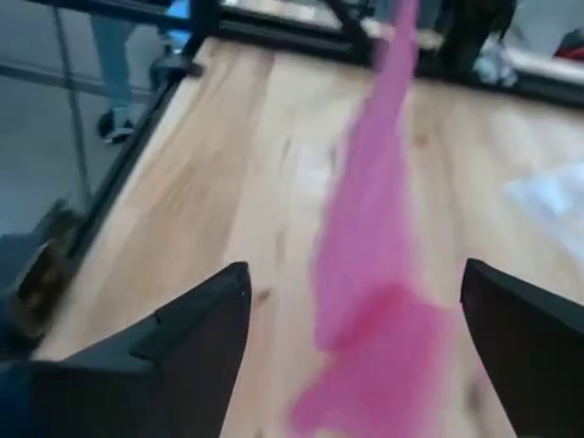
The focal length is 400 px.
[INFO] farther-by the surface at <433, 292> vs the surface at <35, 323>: 7.4 cm
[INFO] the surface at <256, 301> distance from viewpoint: 28.9 cm
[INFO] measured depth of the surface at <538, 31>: 298.1 cm
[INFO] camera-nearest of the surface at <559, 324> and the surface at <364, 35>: The surface at <559, 324>
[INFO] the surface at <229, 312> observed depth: 8.8 cm
